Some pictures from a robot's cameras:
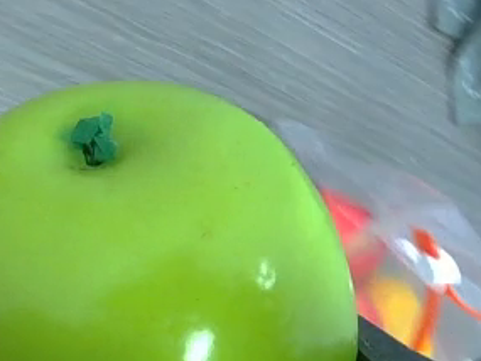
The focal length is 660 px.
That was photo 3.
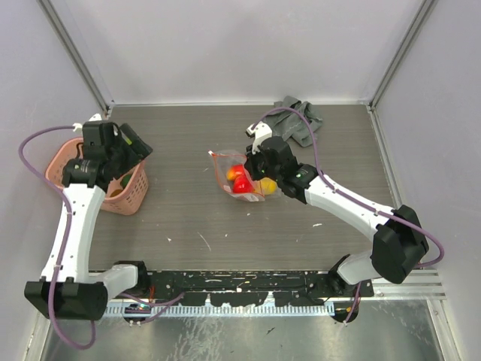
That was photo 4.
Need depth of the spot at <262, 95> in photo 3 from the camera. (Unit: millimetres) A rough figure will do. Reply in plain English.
The estimated depth of the spot at <262, 95> in photo 3 from the camera is 499 mm.

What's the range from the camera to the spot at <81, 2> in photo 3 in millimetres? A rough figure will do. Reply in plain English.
Seen from the camera, the spot at <81, 2> in photo 3 lies at a depth of 415 mm.

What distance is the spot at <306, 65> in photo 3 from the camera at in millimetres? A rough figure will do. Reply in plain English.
The image puts the spot at <306, 65> in photo 3 at a depth of 525 mm.

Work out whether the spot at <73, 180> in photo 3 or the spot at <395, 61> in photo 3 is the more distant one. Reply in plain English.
Between the spot at <73, 180> in photo 3 and the spot at <395, 61> in photo 3, the one lying at greater depth is the spot at <395, 61> in photo 3.

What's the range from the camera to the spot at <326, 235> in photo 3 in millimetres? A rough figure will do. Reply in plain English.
Seen from the camera, the spot at <326, 235> in photo 3 lies at a depth of 104 mm.

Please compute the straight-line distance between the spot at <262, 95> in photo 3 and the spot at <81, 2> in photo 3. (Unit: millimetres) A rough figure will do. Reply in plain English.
Measured point to point, the spot at <262, 95> in photo 3 and the spot at <81, 2> in photo 3 are 151 mm apart.

